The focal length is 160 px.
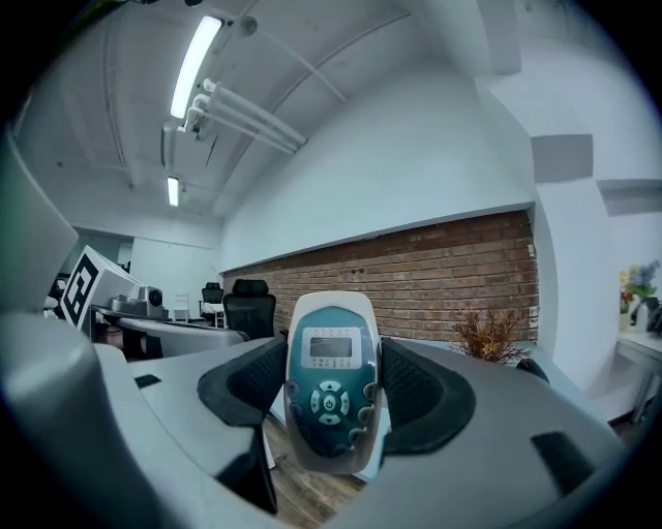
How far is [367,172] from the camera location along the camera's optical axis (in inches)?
40.61

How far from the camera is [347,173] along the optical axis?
3.813 ft

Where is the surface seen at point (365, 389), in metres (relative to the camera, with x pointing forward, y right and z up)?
(0.069, 0.018, -0.067)

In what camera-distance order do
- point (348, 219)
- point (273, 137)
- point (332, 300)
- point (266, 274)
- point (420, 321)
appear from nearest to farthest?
1. point (332, 300)
2. point (420, 321)
3. point (348, 219)
4. point (273, 137)
5. point (266, 274)

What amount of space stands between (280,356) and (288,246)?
157.0cm

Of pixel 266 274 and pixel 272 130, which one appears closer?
pixel 272 130

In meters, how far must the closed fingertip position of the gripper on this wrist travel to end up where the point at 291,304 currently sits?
1.675

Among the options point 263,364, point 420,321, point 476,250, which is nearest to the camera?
point 263,364

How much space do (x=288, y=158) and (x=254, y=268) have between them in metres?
1.760

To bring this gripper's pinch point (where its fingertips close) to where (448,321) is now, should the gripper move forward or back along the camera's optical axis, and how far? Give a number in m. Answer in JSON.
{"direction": "forward", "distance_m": 0.616}

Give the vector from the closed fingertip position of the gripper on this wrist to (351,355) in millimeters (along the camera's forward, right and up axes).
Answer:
(-26, 18, 0)

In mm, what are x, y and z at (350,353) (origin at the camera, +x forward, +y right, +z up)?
(81, 10, -52)

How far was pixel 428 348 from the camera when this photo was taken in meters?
0.066

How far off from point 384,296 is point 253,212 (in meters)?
2.457

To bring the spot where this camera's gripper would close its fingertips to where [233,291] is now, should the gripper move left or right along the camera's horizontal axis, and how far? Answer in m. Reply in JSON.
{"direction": "left", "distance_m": 0.948}

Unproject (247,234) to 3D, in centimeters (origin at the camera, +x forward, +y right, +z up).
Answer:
(248.8, -145.6, 50.3)

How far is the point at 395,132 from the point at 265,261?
7.033ft

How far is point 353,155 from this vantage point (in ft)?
3.728

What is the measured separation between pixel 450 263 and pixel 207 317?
160.41 inches

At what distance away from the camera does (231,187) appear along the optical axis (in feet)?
9.374

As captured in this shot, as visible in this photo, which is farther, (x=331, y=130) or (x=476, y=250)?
(x=331, y=130)

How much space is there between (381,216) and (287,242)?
1.033m

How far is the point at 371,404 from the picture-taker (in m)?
0.064

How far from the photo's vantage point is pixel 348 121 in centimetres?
122.3

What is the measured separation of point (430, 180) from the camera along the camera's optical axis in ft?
2.441

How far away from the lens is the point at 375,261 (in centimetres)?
106.9

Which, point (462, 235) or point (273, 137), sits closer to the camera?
point (462, 235)
